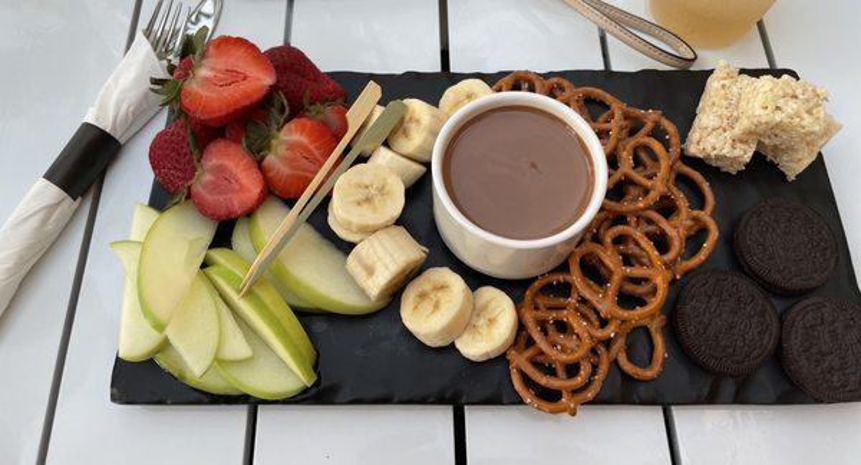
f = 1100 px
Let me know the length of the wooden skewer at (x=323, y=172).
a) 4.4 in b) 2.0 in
a
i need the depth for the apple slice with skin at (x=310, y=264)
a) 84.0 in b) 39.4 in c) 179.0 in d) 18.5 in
d
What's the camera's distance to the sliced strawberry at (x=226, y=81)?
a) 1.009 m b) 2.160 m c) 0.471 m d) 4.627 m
c
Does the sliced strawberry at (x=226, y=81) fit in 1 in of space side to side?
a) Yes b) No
b
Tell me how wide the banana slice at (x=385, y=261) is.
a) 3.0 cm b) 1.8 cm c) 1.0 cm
a
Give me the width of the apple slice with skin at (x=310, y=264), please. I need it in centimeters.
2.6 cm
